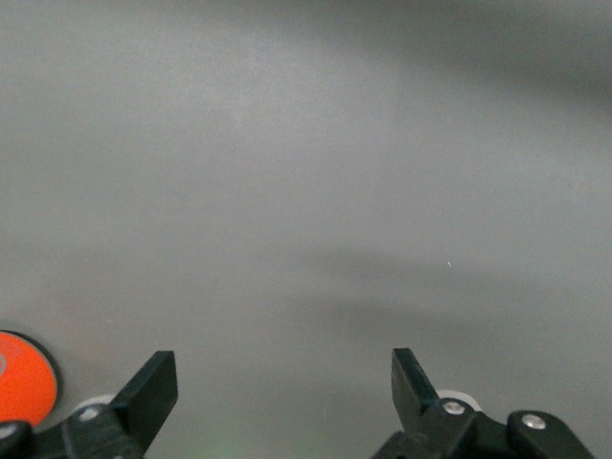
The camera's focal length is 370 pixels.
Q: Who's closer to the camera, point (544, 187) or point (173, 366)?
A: point (173, 366)
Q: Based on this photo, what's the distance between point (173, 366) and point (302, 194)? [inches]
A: 16.3
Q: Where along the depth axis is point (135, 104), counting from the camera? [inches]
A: 20.9
